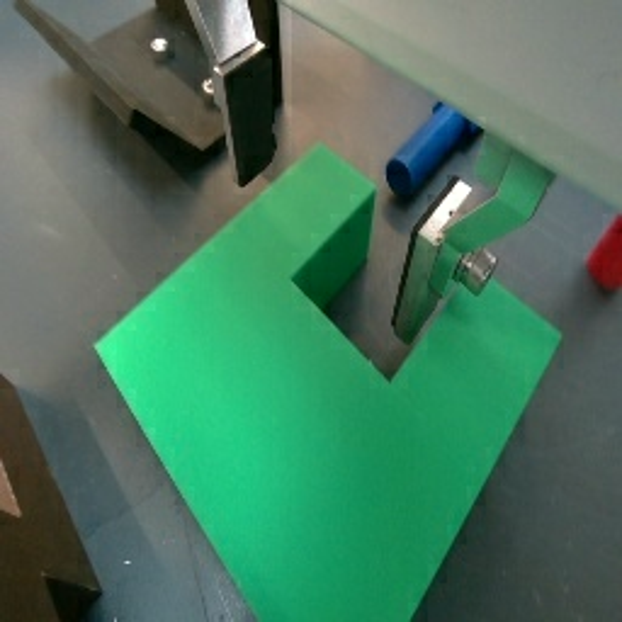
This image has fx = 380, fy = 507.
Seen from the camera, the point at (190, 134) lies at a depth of 19.4 cm.
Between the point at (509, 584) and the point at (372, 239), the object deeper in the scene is the point at (372, 239).
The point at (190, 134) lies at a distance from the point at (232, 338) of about 11.5 cm.
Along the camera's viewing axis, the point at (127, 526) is 12.0 cm out.
